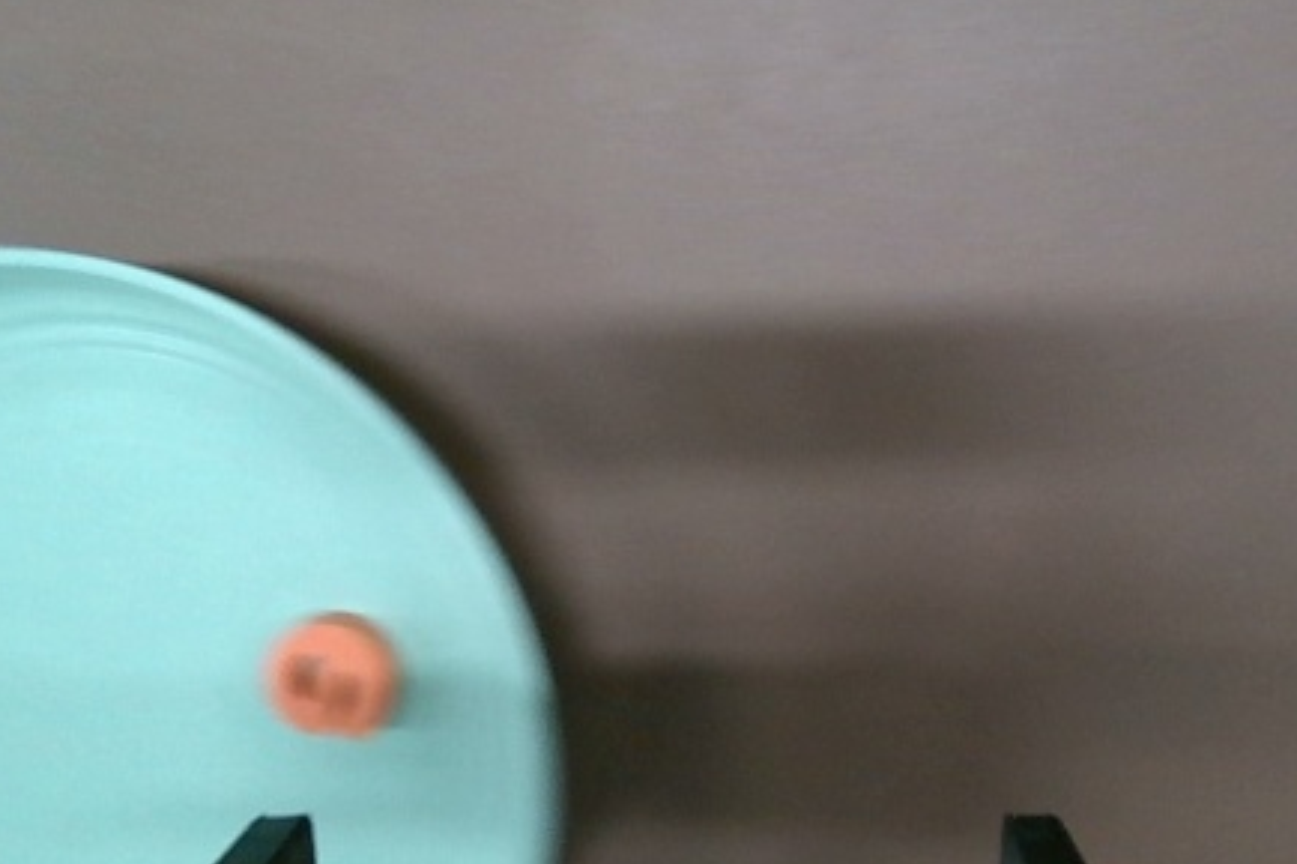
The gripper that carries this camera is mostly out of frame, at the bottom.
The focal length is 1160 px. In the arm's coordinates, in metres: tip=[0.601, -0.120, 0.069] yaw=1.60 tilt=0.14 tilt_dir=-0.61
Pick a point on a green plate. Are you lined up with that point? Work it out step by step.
Green plate: at (64, 479)
Where the gripper would land: (717, 625)
Offset right in the image ≈ -0.137 m
Offset up in the image ≈ 0.031 m
Image right, in the arm's axes = (cos(yaw), sin(yaw)) = (cos(1.60), sin(1.60)) = (-0.029, 1.000)
Image up, in the arm's axes = (-sin(yaw), cos(yaw)) = (-1.000, -0.029)
Move = offset right * image right + offset up * image up = -0.137 * (-0.029, 1.000) + 0.031 * (-1.000, -0.029) = (-0.027, -0.138) m
Goal = tip + move = (0.601, -0.120) + (-0.027, -0.138) = (0.574, -0.258) m
Length of the move = sqrt((-0.027)^2 + (-0.138)^2) = 0.141 m
Lined up (within 0.02 m)? 0.141 >= 0.02, so no
